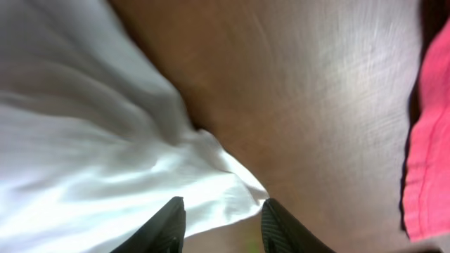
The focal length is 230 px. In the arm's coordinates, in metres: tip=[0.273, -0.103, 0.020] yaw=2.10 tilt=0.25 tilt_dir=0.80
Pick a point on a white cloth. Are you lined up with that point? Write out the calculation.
White cloth: at (106, 141)
Where the gripper would land: (219, 159)
Offset right in the picture ~ -0.053 m
Offset up in the picture ~ 0.014 m
Picture right, in the arm's axes = (cos(yaw), sin(yaw)) = (cos(2.10), sin(2.10)) = (-0.505, 0.863)
Picture up, in the arm's axes = (-sin(yaw), cos(yaw)) = (-0.863, -0.505)
Move = offset right * picture right + offset up * picture up = -0.053 * (-0.505, 0.863) + 0.014 * (-0.863, -0.505) = (0.015, -0.053) m
New position = tip + move = (0.273, -0.103) + (0.015, -0.053) = (0.288, -0.156) m
Distance to move = sqrt(0.015**2 + (-0.053)**2) = 0.055 m
Lined up (within 0.02 m)? 0.055 >= 0.02, so no
